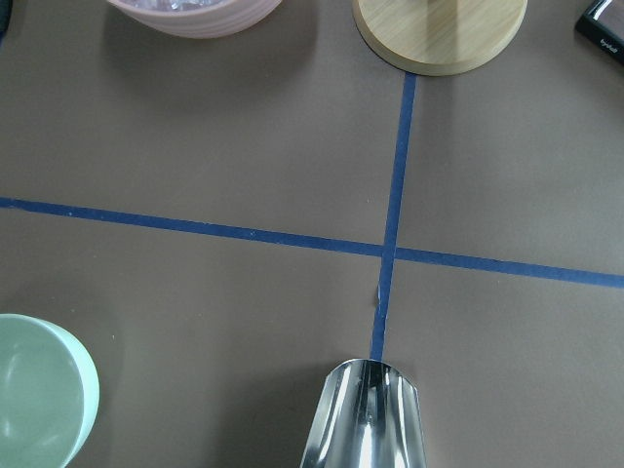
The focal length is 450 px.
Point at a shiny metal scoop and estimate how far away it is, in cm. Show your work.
Position in the image: (367, 418)
Opposite edges: (316, 413), (418, 413)
Apparent span = 418 - 316 = 102 px
Actual span: about 8.0 cm
Distance from the camera = focal length * actual span / apparent span = 450 * 8.0 / 102 = 35.3 cm
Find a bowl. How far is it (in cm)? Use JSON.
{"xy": [49, 375], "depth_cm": 38.8}
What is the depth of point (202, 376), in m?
0.38
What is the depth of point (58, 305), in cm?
40.4
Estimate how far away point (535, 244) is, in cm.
36.9
